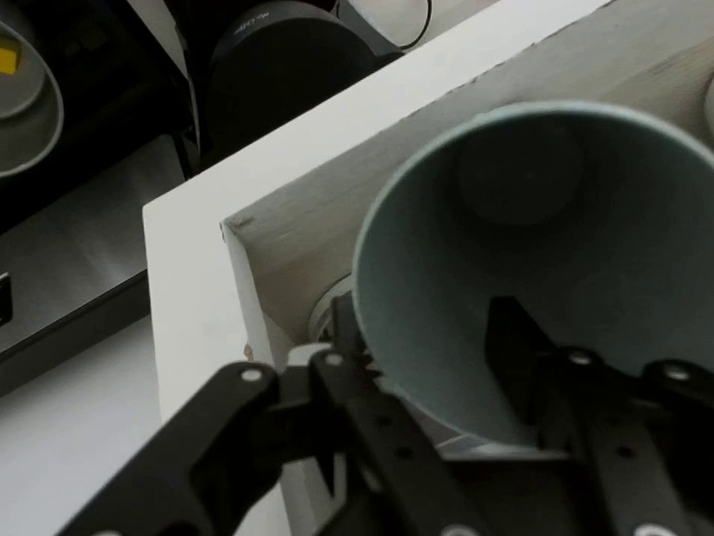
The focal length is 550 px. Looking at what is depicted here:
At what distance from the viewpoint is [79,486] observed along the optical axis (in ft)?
1.948

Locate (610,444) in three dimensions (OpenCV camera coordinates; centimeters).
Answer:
(4.1, 2.9, 9.2)

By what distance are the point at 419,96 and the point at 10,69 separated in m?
0.532

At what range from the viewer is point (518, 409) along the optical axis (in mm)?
144

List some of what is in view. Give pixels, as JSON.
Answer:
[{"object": "pale cup", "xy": [596, 246]}]

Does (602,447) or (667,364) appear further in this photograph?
(667,364)

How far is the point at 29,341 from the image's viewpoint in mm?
569

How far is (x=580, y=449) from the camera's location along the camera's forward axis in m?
0.093

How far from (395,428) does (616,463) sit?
0.034 meters

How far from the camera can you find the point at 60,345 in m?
0.589

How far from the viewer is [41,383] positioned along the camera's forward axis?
667 mm

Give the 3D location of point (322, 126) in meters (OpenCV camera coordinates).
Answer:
(-0.015, -0.061, 0.237)

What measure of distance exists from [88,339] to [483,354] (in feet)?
1.767

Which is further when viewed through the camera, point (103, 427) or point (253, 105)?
point (103, 427)

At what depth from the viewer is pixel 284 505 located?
153 mm

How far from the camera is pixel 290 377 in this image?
0.127m

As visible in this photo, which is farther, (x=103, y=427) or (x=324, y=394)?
(x=103, y=427)

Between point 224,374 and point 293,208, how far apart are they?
13.0cm
